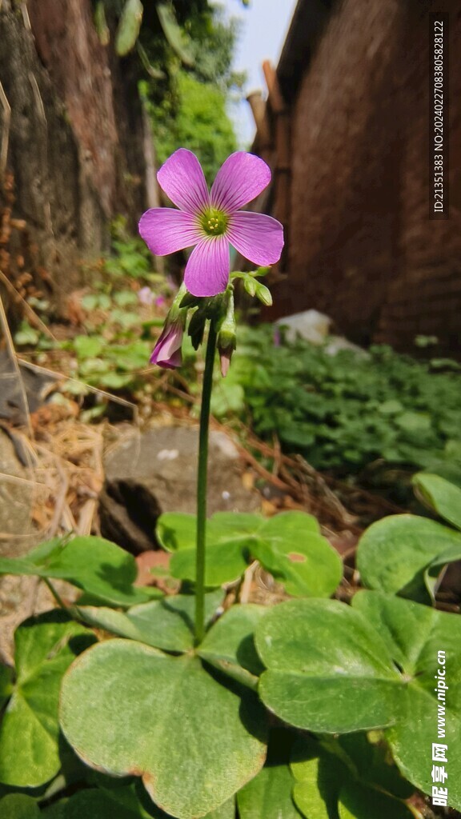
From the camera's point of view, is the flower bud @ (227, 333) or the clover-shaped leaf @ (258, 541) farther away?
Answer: clover-shaped leaf
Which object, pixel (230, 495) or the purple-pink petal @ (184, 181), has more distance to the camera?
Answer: pixel (230, 495)
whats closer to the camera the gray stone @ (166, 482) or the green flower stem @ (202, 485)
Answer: green flower stem
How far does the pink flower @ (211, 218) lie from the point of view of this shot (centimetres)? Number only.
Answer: 8.5
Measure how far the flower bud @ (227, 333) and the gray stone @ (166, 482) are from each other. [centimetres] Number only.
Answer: 11.0
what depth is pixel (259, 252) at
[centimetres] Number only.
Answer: 7.9
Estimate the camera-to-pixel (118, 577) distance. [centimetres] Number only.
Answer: 11.5
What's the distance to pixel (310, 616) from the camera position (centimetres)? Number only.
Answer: 9.8
